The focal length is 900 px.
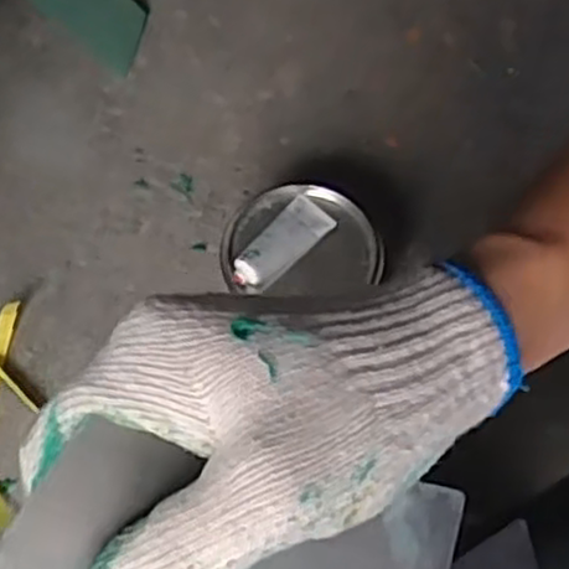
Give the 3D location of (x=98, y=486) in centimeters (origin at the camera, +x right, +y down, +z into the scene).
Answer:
(-4.9, 5.3, 23.7)

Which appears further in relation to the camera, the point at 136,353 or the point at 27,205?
the point at 27,205

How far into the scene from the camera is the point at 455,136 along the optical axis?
979 millimetres

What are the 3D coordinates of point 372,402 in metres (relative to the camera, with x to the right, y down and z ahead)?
(0.022, 0.029, 0.227)

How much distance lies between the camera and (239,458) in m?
0.217

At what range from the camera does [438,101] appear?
3.281 ft

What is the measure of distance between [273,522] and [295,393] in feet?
0.102

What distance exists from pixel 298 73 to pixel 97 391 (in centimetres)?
81.9

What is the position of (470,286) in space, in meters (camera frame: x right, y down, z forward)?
(0.052, 0.000, 0.253)

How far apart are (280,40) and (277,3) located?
2.37 inches

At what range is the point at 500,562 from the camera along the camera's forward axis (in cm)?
36.6

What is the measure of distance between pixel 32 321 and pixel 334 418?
70.7 cm

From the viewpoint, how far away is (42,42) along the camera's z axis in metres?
1.047

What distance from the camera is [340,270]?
820 millimetres

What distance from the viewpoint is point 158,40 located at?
3.361 ft

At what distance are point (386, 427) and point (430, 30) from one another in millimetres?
894

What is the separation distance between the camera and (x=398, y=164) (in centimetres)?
94.2

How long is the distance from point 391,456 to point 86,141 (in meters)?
0.806

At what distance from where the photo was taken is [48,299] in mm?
890
